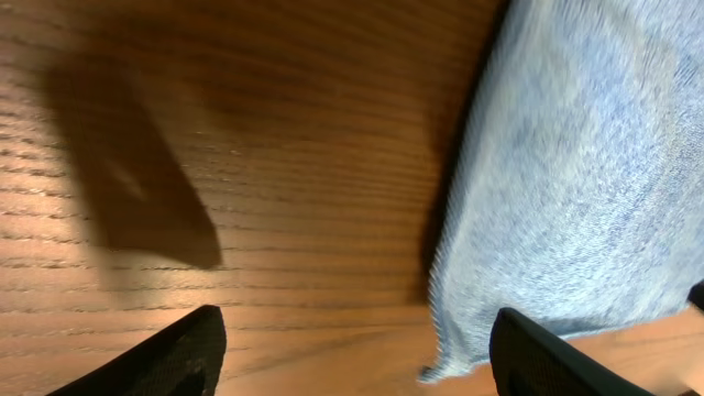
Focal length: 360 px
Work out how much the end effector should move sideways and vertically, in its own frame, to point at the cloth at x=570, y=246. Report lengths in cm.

You'd move 10.6 centimetres to the right and 2.5 centimetres down.

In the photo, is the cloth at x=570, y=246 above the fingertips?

Yes.

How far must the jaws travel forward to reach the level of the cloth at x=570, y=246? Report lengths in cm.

About 7.4 centimetres along the axis.

